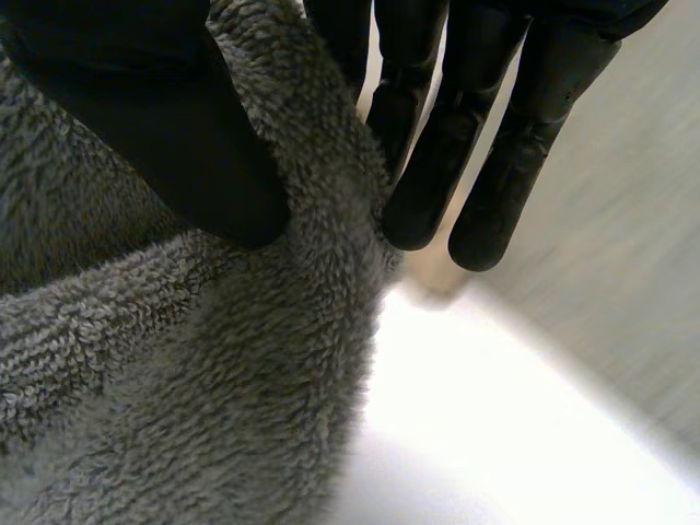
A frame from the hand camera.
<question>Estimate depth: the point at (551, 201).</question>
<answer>59.7 cm</answer>
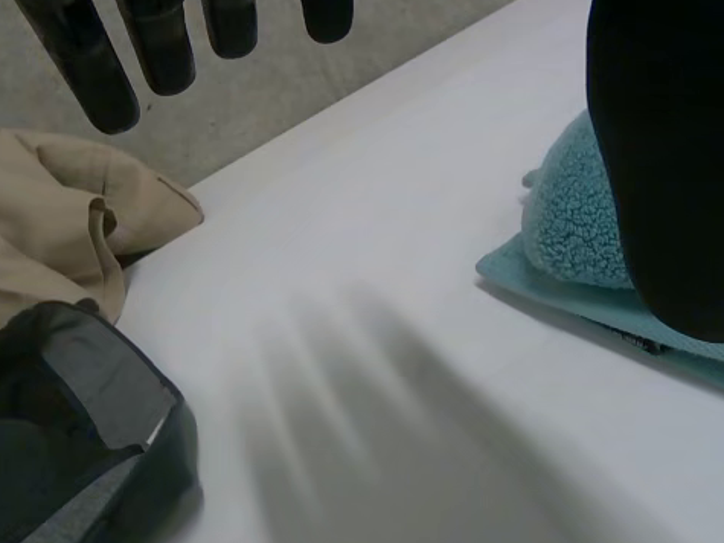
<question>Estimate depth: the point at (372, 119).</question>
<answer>58.3 cm</answer>
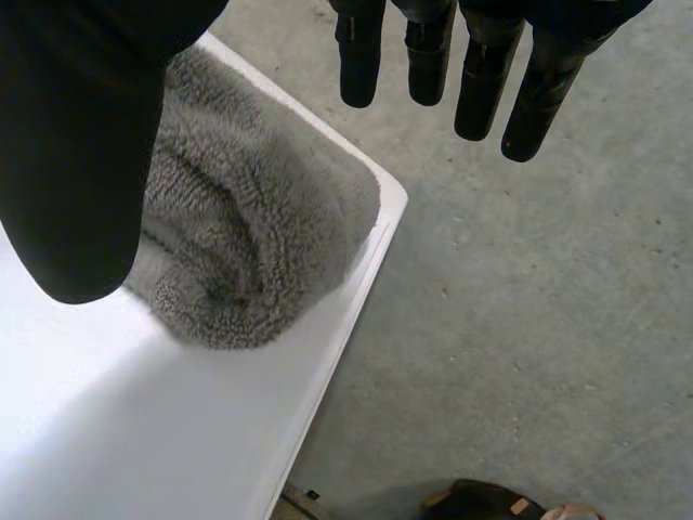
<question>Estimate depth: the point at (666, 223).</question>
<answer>54.7 cm</answer>
